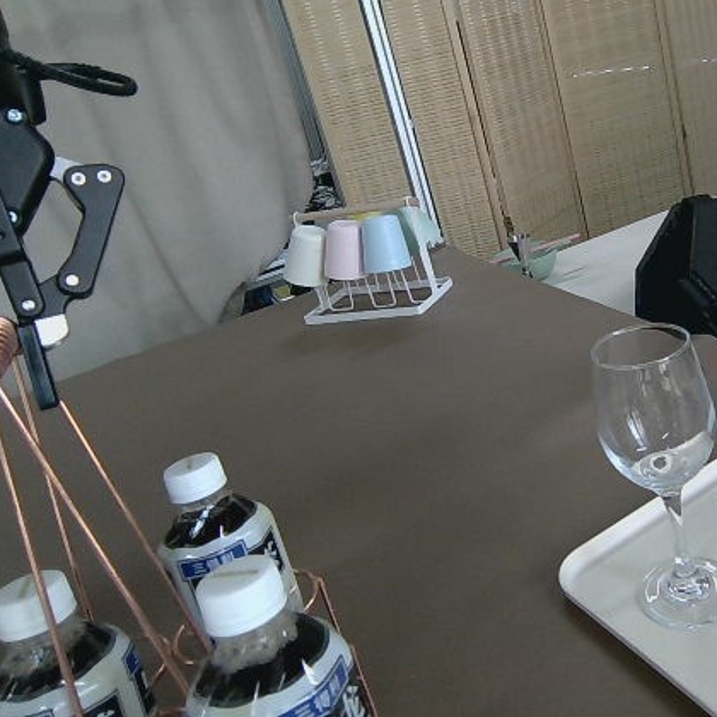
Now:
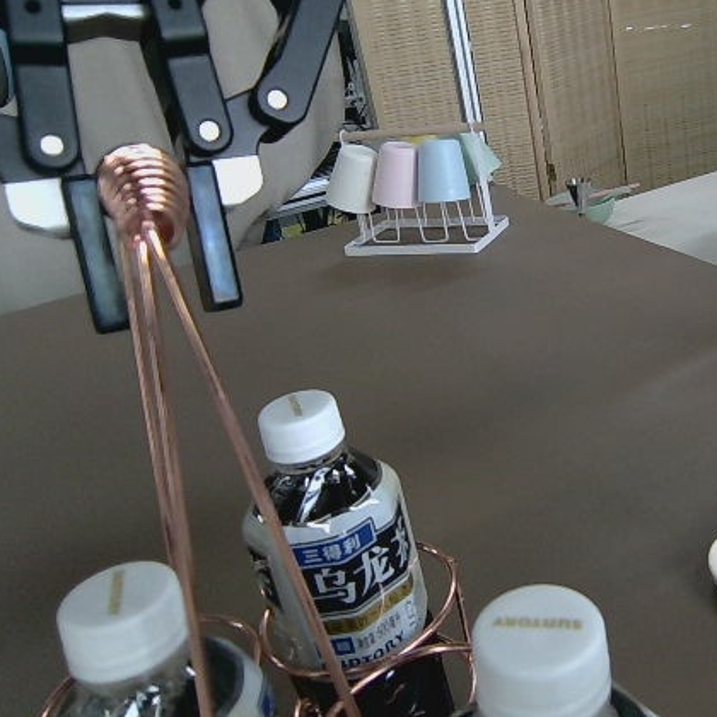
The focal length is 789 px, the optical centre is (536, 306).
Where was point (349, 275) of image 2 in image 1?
[306, 343]
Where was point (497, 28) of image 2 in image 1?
[446, 97]
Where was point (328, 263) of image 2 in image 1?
[292, 332]
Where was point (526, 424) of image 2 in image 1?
[438, 469]
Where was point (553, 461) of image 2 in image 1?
[456, 500]
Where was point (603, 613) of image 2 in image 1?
[474, 622]
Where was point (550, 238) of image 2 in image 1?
[485, 295]
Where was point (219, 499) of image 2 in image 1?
hidden
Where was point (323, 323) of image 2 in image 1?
[279, 390]
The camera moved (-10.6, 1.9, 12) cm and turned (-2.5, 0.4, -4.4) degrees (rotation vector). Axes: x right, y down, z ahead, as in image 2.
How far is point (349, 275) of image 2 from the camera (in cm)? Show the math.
In image 1: (306, 343)
Lens distortion: small
Without the rotation = (306, 343) rotated by (2.5, -0.4, 4.4) degrees = (299, 291)
Parallax in x = 299 - 349 = -50 px
Pixels from centre = 299 - 536 = -237 px
Depth = (focal length * move right - pixels from centre * move ahead) / parallax = (789 * (-10.6) - (-237) * 12) / (-50) = (-8363.4 - (-2844)) / (-50) = -5519.4 / (-50) = 110.4 cm
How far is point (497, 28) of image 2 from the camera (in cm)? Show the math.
In image 1: (446, 97)
Lens distortion: small
Without the rotation = (446, 97) rotated by (2.5, -0.4, 4.4) degrees = (457, 53)
Parallax in x = 457 - 497 = -40 px
Pixels from centre = 457 - 536 = -79 px
Depth = (focal length * move right - pixels from centre * move ahead) / parallax = (789 * (-10.6) - (-79) * 12) / (-40) = (-8363.4 - (-948)) / (-40) = -7415.4 / (-40) = 185.4 cm
